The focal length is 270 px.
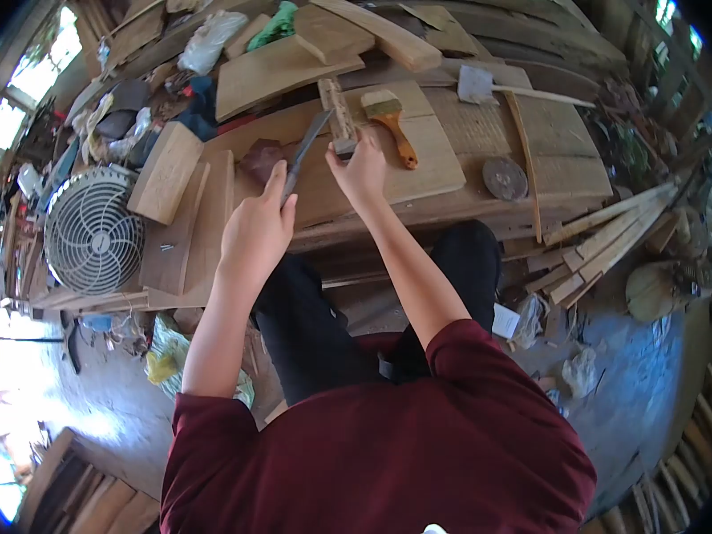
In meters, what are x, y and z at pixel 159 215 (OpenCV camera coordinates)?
(-0.342, -0.094, 0.381)

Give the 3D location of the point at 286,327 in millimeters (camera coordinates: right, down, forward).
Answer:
(-136, 118, 513)

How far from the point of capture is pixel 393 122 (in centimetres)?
44.7

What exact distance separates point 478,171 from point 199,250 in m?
0.537

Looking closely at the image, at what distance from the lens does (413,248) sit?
37.4 centimetres

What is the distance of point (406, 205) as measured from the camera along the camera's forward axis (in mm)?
477

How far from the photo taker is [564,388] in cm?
89.1

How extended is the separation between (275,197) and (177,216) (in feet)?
0.855

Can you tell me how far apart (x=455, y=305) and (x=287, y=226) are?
23.7 centimetres

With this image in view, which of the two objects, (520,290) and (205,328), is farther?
(520,290)

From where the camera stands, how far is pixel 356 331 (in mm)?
1091

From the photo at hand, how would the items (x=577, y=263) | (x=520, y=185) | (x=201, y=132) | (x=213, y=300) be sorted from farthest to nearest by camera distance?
(x=577, y=263)
(x=201, y=132)
(x=520, y=185)
(x=213, y=300)

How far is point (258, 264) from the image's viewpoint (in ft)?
0.927

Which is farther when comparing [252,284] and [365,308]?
[365,308]

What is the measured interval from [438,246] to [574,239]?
91.2 centimetres

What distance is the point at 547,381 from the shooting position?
0.936 metres

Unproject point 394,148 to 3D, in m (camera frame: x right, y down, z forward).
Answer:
(0.068, -0.207, 0.445)

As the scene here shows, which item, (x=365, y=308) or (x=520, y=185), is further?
(x=365, y=308)

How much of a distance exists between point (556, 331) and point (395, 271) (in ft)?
3.436

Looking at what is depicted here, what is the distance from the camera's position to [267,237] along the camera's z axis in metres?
0.288

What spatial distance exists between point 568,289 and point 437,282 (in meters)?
0.623

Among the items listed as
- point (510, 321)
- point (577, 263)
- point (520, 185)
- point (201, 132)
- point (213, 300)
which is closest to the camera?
point (213, 300)

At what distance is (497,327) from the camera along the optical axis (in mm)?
946
